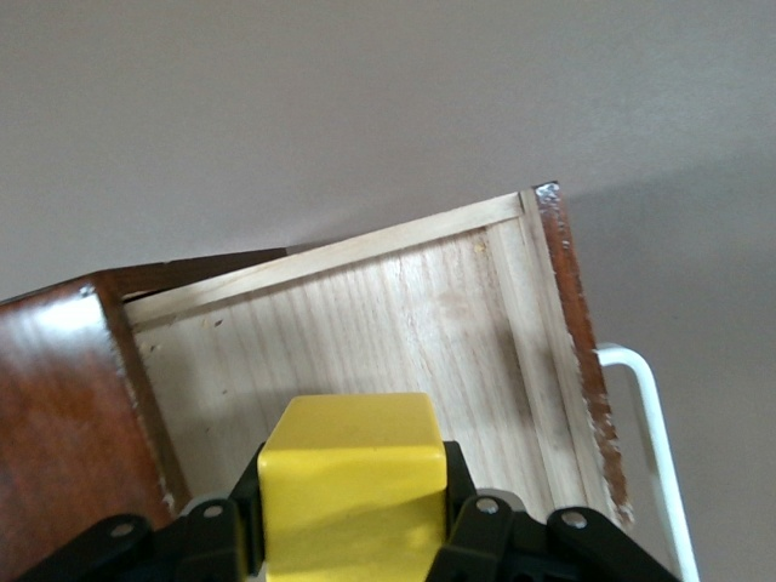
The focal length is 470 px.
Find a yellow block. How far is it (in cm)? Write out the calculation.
Pixel: (354, 466)
Opposite edges: (261, 487), (445, 487)
Span in pixels = 445 - 261 = 184 px
Physical span ≈ 4.9 cm
Distance = focal length * physical span / span in pixels = 470 * 4.9 / 184 = 12.5 cm
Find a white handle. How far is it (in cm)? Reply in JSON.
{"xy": [612, 354], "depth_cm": 20.9}
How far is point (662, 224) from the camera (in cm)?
33.3
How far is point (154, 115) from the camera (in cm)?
36.4
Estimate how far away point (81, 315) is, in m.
0.165
